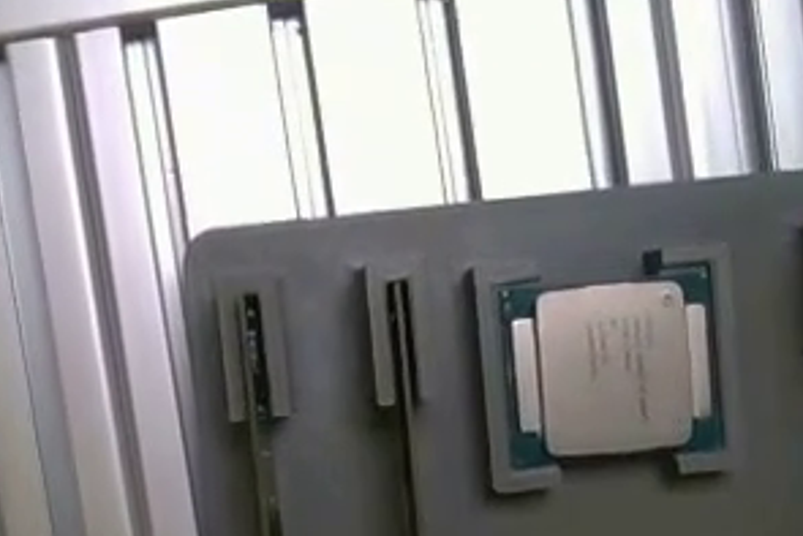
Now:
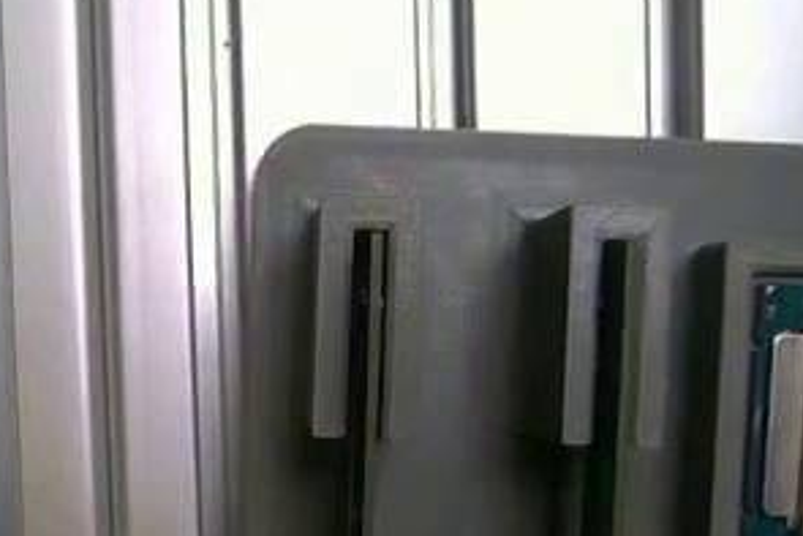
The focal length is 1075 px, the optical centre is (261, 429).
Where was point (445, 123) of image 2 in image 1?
[310, 207]
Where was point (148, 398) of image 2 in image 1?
[145, 401]
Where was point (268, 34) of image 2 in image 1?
[193, 165]
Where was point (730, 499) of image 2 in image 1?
[500, 425]
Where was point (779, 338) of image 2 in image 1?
[515, 323]
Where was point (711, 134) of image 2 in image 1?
[481, 192]
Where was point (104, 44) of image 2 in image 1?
[93, 185]
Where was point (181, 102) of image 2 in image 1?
[144, 214]
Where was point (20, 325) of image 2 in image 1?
[61, 365]
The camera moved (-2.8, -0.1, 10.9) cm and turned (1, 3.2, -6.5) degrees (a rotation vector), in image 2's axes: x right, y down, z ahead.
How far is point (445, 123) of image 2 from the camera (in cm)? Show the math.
In image 1: (310, 207)
Lens distortion: small
Without the rotation = (310, 207) rotated by (-1, -3.2, 6.5) degrees = (274, 230)
Parallax in x = 274 - 445 = -171 px
Pixels from centre = 274 - 261 = 13 px
Depth = (focal length * move right - pixels from centre * move ahead) / parallax = (1075 * (-2.8) - 13 * 10.9) / (-171) = (-3010 - 141.7) / (-171) = -3151.7 / (-171) = 18.4 cm
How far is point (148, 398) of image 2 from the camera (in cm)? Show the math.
In image 1: (145, 401)
Lens distortion: small
Without the rotation = (145, 401) rotated by (-1, -3.2, 6.5) degrees = (87, 403)
Parallax in x = 87 - 148 = -61 px
Pixels from centre = 87 - 261 = -174 px
Depth = (focal length * move right - pixels from centre * move ahead) / parallax = (1075 * (-2.8) - (-174) * 10.9) / (-61) = (-3010 - (-1896.6)) / (-61) = -1113.4 / (-61) = 18.3 cm
